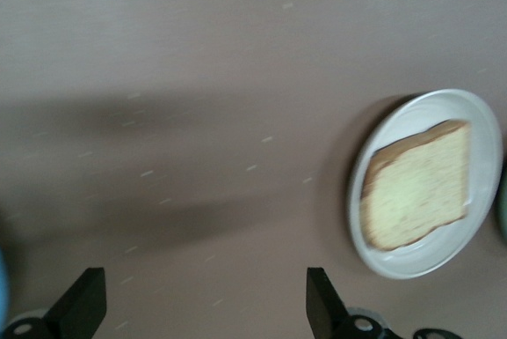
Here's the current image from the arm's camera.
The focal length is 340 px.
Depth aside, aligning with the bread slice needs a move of 20 cm to the right and 1 cm up.
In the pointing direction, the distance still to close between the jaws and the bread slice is 19 cm.
